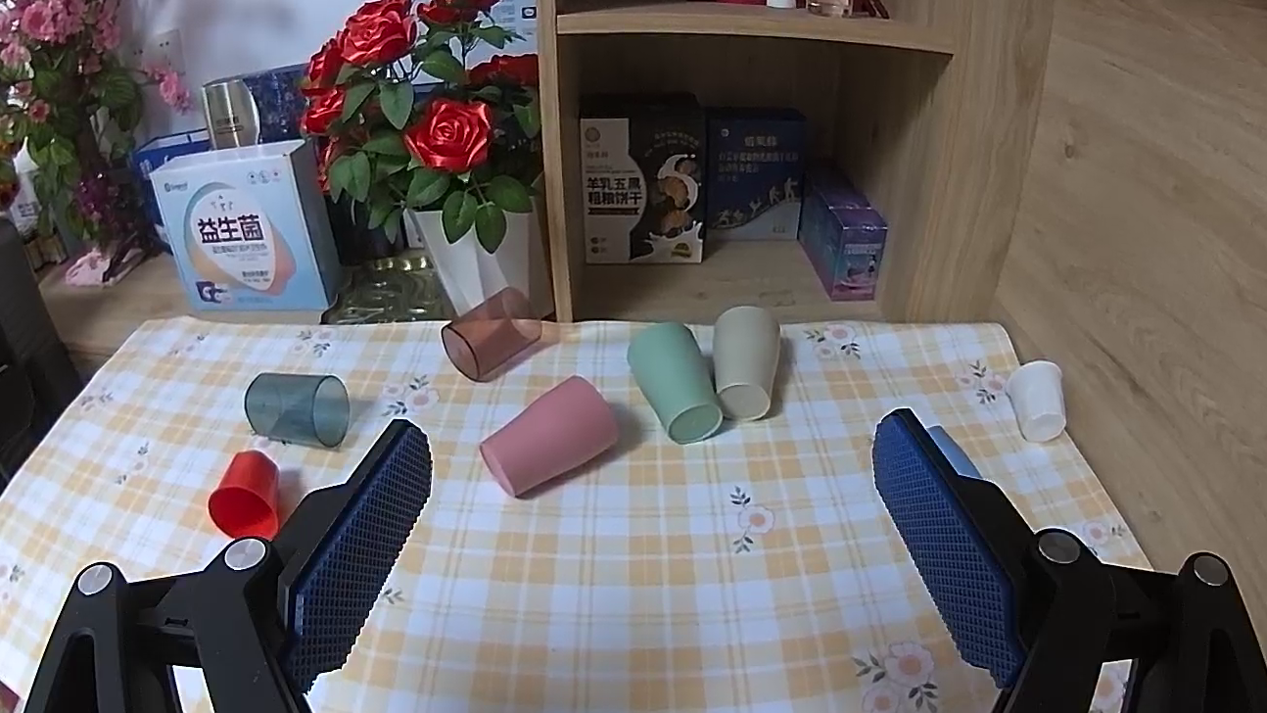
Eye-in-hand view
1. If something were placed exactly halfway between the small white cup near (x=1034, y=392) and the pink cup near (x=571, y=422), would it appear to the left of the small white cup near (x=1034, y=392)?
yes
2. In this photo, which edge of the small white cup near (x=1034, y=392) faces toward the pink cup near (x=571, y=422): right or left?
left
